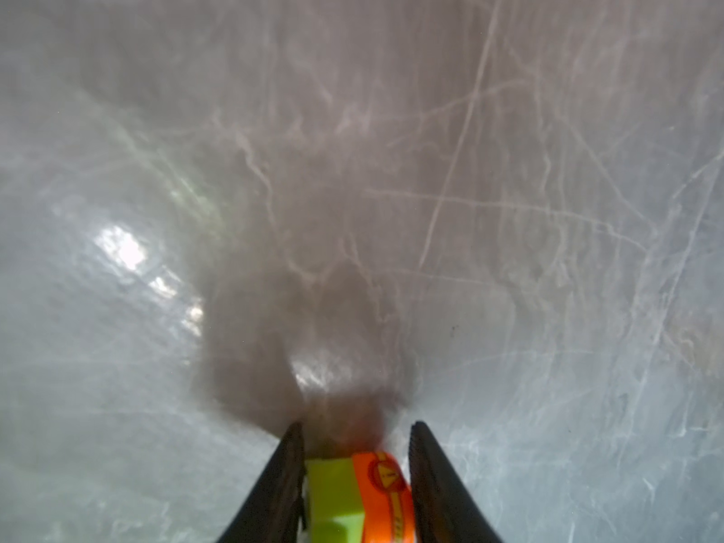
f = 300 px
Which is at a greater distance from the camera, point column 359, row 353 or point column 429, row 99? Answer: Point column 359, row 353.
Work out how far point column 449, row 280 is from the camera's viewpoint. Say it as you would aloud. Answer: Nine centimetres.
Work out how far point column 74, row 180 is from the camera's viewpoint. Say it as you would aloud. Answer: Six centimetres.
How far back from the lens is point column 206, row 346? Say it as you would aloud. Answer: Eight centimetres.
